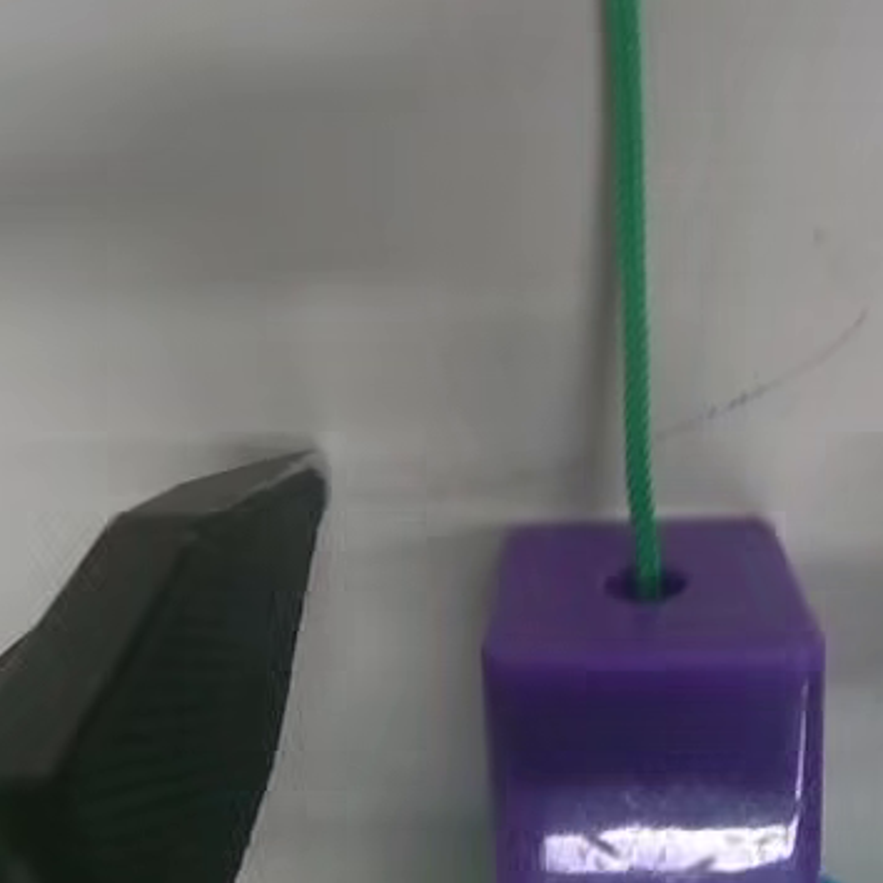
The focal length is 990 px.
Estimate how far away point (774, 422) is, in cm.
10.1
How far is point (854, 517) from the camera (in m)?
0.104
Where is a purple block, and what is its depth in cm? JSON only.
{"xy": [654, 729], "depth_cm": 8.2}
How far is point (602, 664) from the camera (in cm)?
8.1
